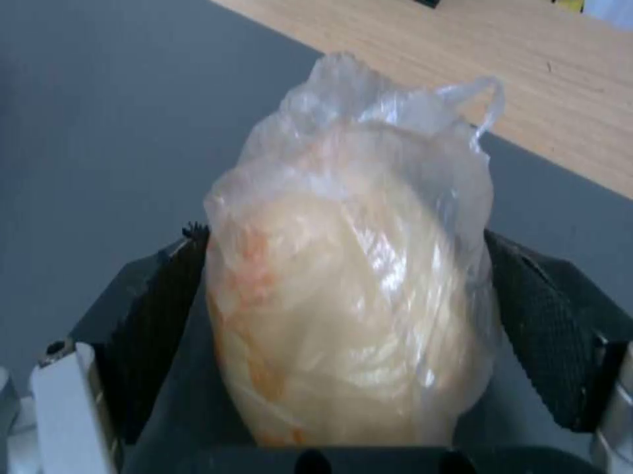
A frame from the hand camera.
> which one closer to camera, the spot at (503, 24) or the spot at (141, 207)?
The spot at (141, 207).
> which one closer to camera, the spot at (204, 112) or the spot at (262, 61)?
The spot at (204, 112).
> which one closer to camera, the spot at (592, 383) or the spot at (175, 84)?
The spot at (592, 383).
